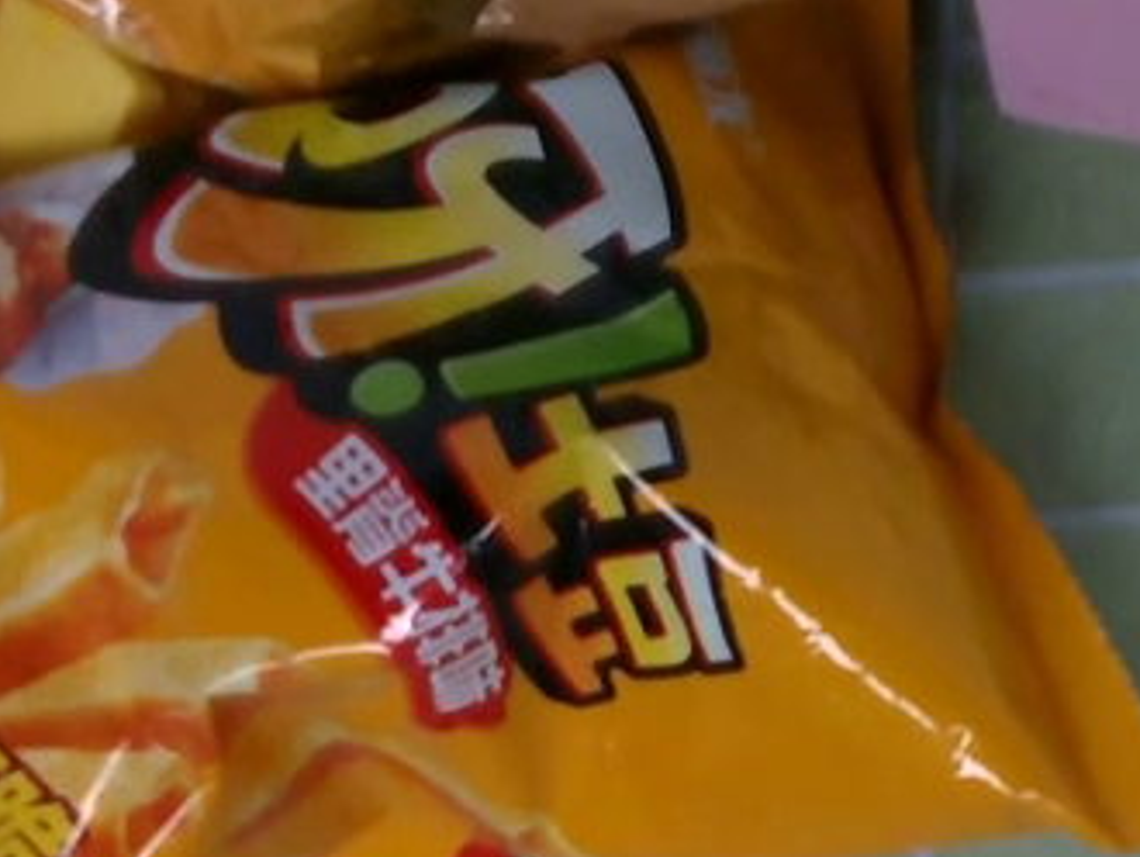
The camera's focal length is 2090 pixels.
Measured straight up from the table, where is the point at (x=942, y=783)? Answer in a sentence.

Its height is 4.6 centimetres.

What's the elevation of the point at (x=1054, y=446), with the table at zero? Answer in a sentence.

Its height is 0.0 centimetres.

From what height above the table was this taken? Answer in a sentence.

The camera is at 31.8 centimetres.

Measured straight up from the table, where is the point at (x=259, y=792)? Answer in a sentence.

Its height is 6.8 centimetres.

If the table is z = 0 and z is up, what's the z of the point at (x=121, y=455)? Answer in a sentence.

Its height is 8.8 centimetres.

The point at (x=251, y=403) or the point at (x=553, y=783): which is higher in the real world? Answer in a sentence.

The point at (x=251, y=403) is higher.

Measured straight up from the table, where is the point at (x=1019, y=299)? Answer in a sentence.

It's 0.0 centimetres up.

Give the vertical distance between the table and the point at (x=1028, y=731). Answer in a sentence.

It's 4.3 centimetres up.

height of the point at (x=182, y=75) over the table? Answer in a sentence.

It's 4.0 centimetres up.

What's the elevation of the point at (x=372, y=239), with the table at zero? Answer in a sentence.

Its height is 7.4 centimetres.

